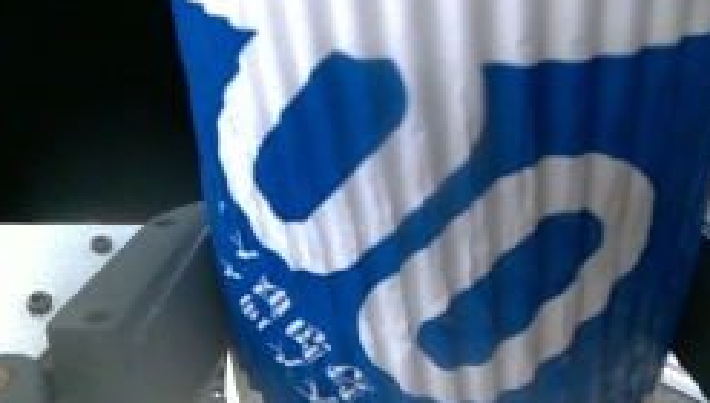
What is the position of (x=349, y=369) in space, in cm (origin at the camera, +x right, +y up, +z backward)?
(0.0, -1.8, -6.7)

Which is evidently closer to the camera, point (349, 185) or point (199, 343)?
point (349, 185)

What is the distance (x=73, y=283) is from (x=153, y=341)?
0.083 metres

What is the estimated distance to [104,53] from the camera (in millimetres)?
1311

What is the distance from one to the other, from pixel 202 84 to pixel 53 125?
135.5 cm

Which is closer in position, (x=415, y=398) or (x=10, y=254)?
(x=415, y=398)

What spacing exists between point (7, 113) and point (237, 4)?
4.352ft

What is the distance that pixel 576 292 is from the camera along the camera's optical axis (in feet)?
0.198

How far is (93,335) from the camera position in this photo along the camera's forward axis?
0.212 ft

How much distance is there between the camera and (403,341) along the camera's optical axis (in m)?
0.063

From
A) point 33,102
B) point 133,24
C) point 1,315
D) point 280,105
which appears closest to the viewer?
point 280,105

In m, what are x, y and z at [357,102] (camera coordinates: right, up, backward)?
(0.000, 0.008, -0.052)

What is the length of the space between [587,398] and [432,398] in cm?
1.8

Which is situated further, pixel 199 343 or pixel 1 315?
pixel 1 315

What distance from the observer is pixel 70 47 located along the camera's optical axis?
49.20 inches

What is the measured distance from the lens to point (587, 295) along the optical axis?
61 millimetres

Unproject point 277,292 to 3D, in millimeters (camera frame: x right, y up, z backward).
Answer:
(-8, -10, -67)

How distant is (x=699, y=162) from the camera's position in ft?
0.194

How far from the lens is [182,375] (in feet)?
0.250

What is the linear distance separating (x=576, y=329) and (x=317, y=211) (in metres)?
0.029

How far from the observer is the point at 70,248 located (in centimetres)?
14.8

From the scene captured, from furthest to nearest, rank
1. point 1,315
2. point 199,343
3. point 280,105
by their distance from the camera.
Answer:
1. point 1,315
2. point 199,343
3. point 280,105
